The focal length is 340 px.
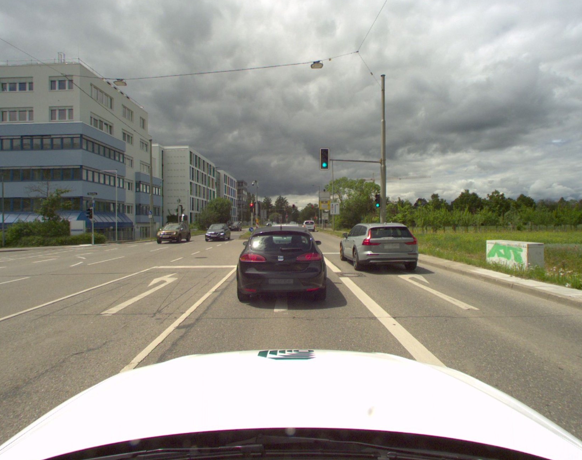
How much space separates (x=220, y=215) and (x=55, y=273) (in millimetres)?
48515

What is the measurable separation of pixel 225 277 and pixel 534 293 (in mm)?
7027

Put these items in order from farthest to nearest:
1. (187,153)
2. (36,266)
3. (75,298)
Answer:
(187,153)
(36,266)
(75,298)

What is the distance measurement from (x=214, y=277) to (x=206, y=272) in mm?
1199

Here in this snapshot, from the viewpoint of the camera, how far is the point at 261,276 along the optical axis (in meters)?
6.22

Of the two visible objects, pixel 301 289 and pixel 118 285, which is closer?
pixel 301 289

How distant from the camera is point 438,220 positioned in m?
57.6

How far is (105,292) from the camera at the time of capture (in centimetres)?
775

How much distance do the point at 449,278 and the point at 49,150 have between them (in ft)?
150

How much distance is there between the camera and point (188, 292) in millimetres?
7487

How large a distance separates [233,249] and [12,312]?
13384 mm

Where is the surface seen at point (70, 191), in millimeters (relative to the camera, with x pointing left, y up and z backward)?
(25926, 4407, -39326)

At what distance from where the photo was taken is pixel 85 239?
30.7 meters

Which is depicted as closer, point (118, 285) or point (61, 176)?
point (118, 285)

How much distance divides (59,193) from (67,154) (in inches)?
397

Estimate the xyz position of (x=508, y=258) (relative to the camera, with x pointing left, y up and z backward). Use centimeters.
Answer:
(-689, -87, -1116)

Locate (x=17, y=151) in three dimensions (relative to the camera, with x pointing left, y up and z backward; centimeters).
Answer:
(3243, 921, -3939)

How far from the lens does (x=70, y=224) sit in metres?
31.0

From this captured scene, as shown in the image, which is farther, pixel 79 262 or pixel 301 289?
pixel 79 262

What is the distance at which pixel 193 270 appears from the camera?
35.9 ft

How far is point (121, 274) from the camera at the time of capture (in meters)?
10.6

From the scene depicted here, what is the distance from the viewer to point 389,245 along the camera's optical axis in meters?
10.1

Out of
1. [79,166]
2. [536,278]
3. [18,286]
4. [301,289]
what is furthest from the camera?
[79,166]
